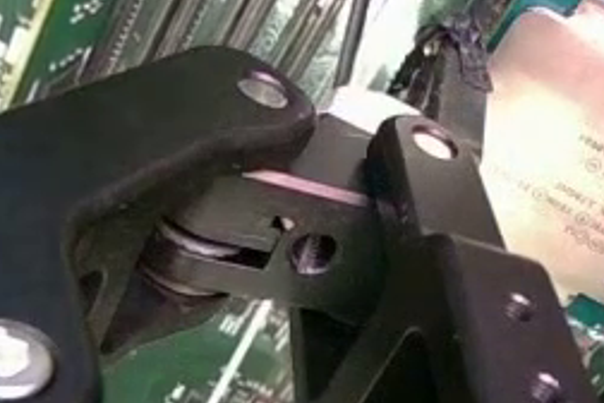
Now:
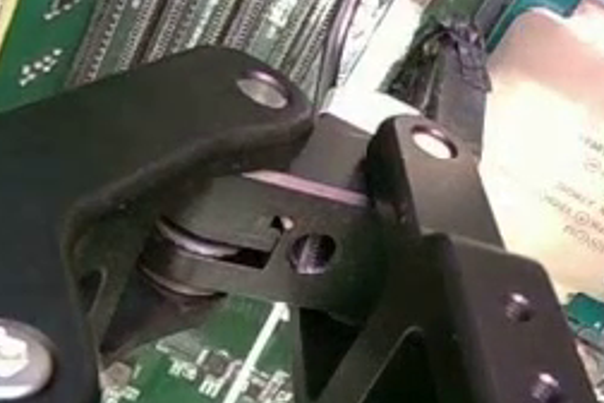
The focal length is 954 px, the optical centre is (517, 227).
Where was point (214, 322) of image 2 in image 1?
hidden
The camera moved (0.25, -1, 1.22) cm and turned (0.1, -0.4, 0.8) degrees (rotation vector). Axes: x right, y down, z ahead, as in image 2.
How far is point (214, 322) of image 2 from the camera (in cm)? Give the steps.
Same point in image 1: hidden, so can't triangulate
Estimated depth ~ 18.3 cm
